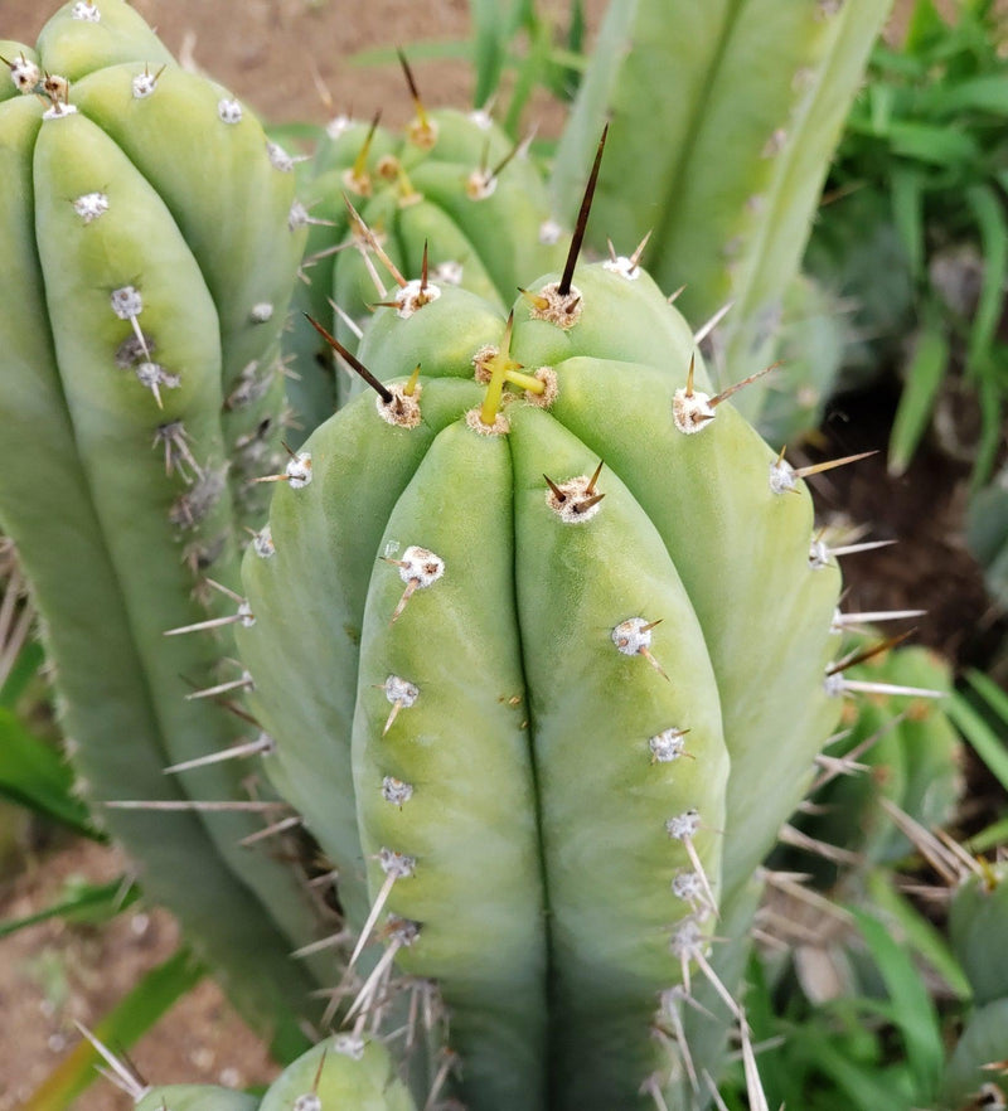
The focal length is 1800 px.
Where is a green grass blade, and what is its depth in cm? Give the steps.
Pixel: (906, 1004)
Endpoints: (863, 911), (936, 1085)
Apparent span = sqrt((936 - 863)**2 + (1085 - 911)**2) = 189 px
True span ~ 4.4 cm
Distance = focal length * true span / apparent span = 1800 * 4.4 / 189 = 41.9 cm
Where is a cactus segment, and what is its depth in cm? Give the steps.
Pixel: (546, 679)
Endpoints: (521, 301), (584, 1107)
Apparent span = sqrt((584 - 521)**2 + (1107 - 301)**2) = 808 px
True span ~ 13.8 cm
Distance = focal length * true span / apparent span = 1800 * 13.8 / 808 = 30.7 cm
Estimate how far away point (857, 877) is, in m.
0.48
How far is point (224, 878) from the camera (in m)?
0.45
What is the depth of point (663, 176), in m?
0.46
